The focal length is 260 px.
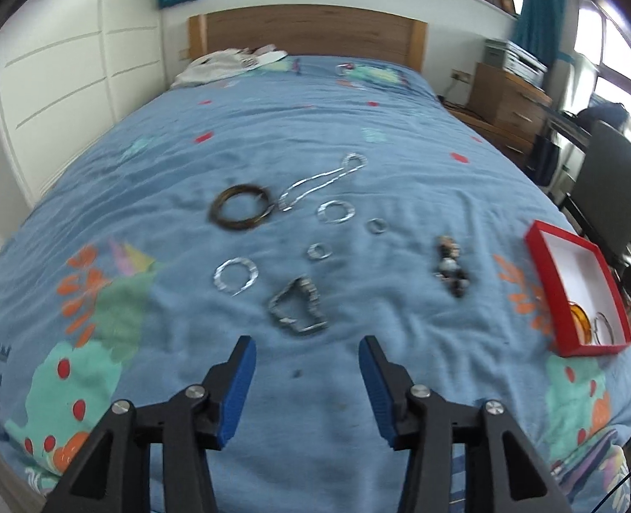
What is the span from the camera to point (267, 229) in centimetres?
28.2

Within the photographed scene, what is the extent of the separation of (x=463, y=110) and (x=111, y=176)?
1955 mm

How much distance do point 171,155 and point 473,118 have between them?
5.574ft

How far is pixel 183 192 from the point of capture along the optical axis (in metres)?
0.321

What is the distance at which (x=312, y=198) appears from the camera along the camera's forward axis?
1.050ft

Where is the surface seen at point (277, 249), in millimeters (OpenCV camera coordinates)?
(-38, -8, 264)

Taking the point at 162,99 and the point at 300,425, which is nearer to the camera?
the point at 300,425

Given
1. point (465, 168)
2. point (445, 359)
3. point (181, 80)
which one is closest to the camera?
point (445, 359)

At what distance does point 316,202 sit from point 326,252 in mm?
81

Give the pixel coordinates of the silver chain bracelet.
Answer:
(298, 308)

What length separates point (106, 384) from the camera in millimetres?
153

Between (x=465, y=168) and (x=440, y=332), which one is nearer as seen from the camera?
(x=440, y=332)

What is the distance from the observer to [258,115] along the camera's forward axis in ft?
1.777

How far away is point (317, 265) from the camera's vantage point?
25.2 cm

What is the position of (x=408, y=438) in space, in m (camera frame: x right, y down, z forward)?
(0.028, 0.053, 0.060)

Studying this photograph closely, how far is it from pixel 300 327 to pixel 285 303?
0.027 meters

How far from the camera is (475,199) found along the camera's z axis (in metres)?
0.366

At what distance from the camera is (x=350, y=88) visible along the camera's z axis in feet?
2.904
